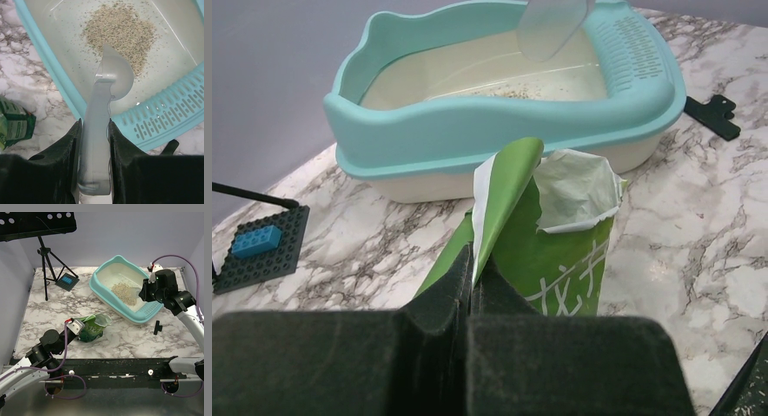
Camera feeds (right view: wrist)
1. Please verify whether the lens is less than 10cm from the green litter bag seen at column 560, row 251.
no
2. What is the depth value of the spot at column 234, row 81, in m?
0.537
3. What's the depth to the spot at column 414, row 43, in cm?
59.5
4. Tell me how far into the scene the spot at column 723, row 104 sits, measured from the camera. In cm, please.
47.1
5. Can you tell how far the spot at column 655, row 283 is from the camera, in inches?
14.3
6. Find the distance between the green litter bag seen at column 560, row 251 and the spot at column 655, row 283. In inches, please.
8.6
